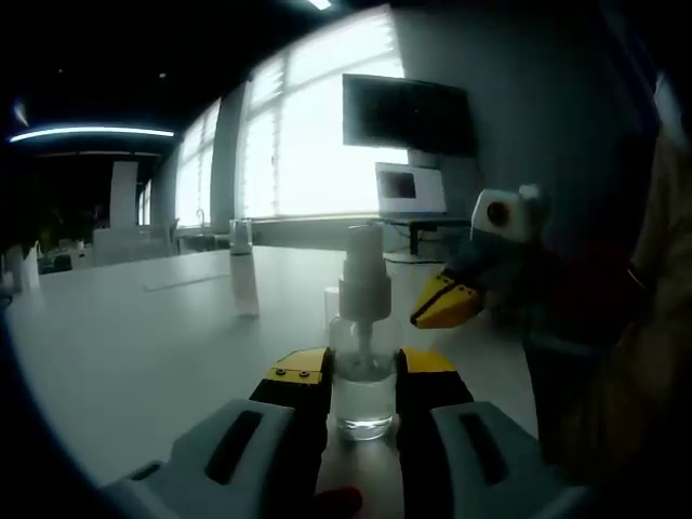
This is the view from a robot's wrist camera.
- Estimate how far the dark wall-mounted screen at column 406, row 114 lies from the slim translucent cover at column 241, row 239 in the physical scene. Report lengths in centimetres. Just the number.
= 91.6
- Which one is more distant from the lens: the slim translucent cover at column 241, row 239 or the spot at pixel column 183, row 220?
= spot at pixel column 183, row 220
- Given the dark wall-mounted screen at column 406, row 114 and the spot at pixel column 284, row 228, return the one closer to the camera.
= dark wall-mounted screen at column 406, row 114
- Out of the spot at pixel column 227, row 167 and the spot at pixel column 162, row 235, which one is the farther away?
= spot at pixel column 227, row 167
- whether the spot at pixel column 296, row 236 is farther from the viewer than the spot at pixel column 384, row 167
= yes
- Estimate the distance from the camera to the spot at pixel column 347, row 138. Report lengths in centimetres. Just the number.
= 86.2
